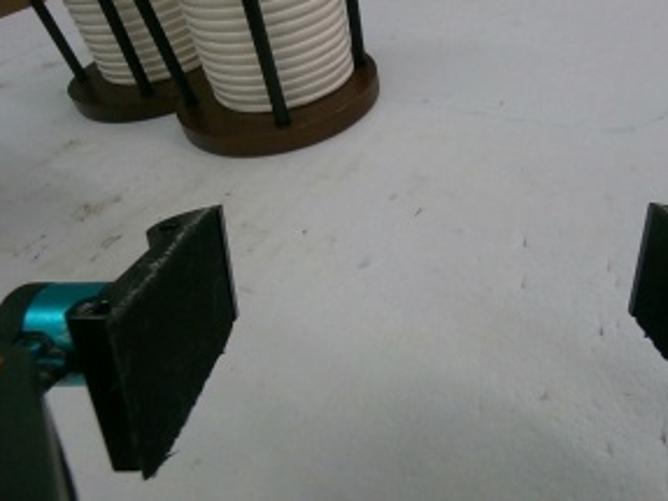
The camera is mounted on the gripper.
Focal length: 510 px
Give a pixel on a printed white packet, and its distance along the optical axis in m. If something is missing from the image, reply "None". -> None
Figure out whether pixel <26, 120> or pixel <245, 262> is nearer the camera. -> pixel <245, 262>
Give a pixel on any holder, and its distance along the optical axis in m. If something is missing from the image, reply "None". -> <271, 122>, 0.244 m
